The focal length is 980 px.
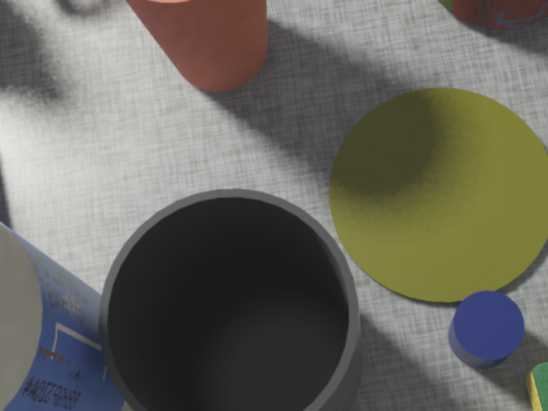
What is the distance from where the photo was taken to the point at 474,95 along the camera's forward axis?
445 mm

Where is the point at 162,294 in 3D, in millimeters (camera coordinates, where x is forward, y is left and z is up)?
(384, 44, -35)

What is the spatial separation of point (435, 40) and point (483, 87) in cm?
3.3

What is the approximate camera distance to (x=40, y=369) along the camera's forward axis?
28.8 cm

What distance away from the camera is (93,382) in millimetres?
340

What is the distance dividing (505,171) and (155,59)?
6.80 inches

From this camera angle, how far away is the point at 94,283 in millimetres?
442

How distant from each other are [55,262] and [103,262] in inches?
4.43

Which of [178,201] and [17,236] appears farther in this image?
[178,201]

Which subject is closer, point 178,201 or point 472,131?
point 178,201

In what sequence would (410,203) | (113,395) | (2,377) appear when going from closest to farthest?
(2,377) → (113,395) → (410,203)

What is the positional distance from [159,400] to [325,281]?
87mm

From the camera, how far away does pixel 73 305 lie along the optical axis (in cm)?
31.9

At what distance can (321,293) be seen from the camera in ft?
1.398

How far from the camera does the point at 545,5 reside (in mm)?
435

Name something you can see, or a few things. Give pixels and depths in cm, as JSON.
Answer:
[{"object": "cylinder", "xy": [486, 329], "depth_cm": 38.9}, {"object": "coaster", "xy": [442, 195], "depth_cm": 43.3}]

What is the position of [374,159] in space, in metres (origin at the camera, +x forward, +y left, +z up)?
(0.441, -0.045, 0.021)

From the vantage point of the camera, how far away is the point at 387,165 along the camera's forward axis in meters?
0.439
